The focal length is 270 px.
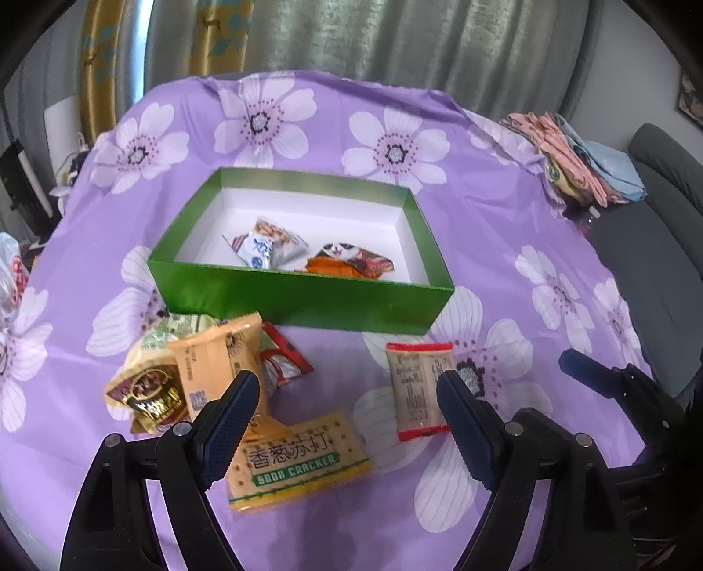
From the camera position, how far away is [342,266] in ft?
0.748

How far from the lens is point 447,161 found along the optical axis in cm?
50.9

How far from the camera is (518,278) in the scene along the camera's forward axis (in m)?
0.371

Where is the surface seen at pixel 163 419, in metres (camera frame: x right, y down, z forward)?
(-0.124, 0.080, 0.136)

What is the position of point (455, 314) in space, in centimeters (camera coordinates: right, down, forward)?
(12.2, 1.7, 29.4)

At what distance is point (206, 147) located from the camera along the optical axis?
445 mm

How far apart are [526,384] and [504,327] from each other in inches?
3.18

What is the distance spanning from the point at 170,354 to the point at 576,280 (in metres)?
0.723

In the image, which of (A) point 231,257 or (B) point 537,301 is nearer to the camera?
(A) point 231,257

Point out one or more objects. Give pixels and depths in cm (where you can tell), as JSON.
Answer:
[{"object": "green box", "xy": [303, 299], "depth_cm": 21.7}, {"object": "red-edged clear packet", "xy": [418, 391]}, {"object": "small red packet", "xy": [281, 365], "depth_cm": 20.0}, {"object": "orange panda packet", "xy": [347, 264], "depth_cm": 22.8}, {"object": "brown-gold packet", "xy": [150, 395], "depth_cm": 13.6}, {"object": "grey sofa", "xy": [659, 229]}]

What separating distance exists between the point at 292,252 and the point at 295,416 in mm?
170

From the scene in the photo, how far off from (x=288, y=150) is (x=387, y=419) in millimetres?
516

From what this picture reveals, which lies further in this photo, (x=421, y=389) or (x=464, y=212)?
(x=464, y=212)

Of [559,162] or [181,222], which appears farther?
[559,162]

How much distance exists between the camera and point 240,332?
0.565ft

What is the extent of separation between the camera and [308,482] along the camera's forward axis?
0.482 feet

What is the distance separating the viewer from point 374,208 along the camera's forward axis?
1.198ft

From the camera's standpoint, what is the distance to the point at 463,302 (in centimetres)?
31.0
